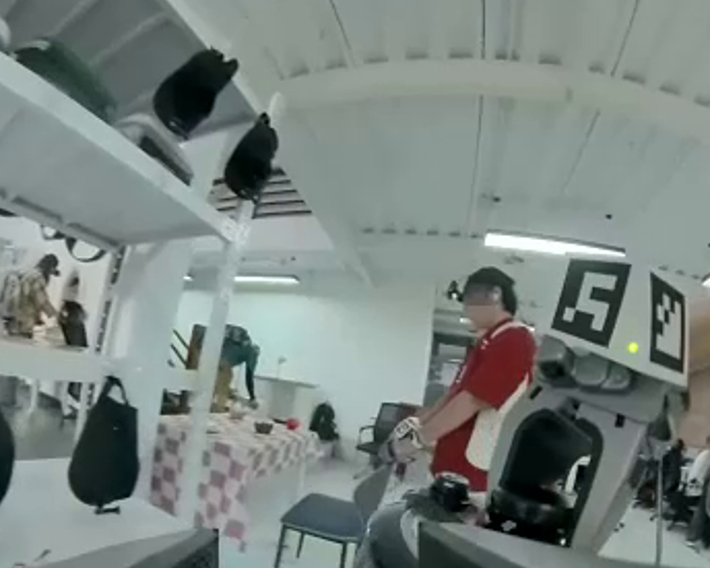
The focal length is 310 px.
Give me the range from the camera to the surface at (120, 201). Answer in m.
0.70 meters
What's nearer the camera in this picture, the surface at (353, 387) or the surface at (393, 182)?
the surface at (393, 182)
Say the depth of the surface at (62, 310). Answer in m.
1.87 meters
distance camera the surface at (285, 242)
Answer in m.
4.14 meters
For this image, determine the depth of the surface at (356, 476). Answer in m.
3.34 meters
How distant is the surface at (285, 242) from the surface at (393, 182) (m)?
1.77 meters
